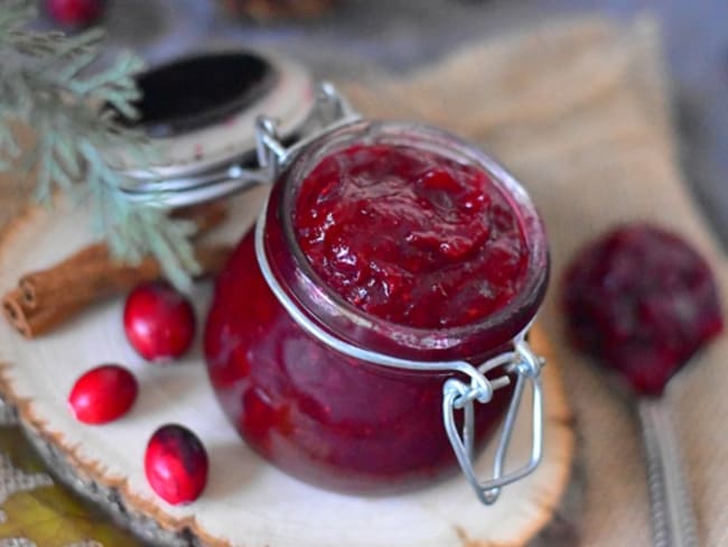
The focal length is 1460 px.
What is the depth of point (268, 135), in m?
0.338
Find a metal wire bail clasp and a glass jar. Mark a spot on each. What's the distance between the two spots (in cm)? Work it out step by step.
Metal wire bail clasp: at (483, 396), depth: about 29.4 cm
Glass jar: at (360, 358), depth: about 29.9 cm
Offset in the image plane: about 2.6 cm
Depth offset = 29.9 - 29.4 = 0.5 cm
Straight-line distance = sqrt(offset in the image plane^2 + depth offset^2) = sqrt(2.6^2 + 0.5^2) = 2.6 cm
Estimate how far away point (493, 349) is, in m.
0.302
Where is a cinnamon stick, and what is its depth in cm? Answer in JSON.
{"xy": [100, 258], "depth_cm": 35.2}
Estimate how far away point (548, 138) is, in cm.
45.6
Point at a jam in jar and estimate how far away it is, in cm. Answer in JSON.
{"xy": [373, 306], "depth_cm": 30.0}
